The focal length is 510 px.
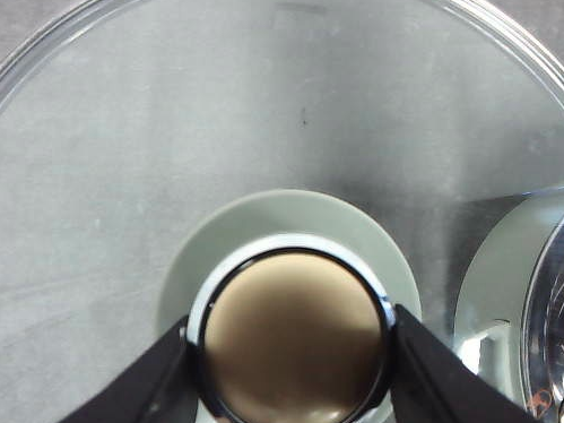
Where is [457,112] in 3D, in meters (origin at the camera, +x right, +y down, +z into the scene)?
(0.149, -0.084, 0.430)

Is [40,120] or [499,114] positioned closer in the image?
[499,114]

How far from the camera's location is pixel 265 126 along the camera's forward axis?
442 millimetres

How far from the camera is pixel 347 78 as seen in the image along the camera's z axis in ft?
1.457

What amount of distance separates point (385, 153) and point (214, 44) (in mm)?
182

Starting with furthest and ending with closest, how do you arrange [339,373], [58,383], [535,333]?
1. [58,383]
2. [535,333]
3. [339,373]

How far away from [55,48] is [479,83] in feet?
1.205

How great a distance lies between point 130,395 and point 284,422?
0.035 meters

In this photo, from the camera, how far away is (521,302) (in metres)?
0.267

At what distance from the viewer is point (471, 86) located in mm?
433

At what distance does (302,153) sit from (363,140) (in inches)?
2.09

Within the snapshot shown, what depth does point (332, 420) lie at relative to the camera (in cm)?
10.7

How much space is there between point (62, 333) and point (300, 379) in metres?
0.369

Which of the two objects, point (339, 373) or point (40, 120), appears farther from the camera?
point (40, 120)

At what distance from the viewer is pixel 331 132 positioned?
0.436 meters

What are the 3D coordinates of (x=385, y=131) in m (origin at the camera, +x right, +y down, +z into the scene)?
(0.089, -0.068, 0.432)

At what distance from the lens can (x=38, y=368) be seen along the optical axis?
0.419 metres

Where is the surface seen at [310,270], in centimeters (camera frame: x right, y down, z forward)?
(0.6, 1.3, 10.8)

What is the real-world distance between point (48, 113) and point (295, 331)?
1.393ft

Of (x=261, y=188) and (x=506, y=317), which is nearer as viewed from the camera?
(x=506, y=317)

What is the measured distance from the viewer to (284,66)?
451mm

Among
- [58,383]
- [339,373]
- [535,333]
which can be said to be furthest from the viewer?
[58,383]

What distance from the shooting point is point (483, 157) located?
421mm
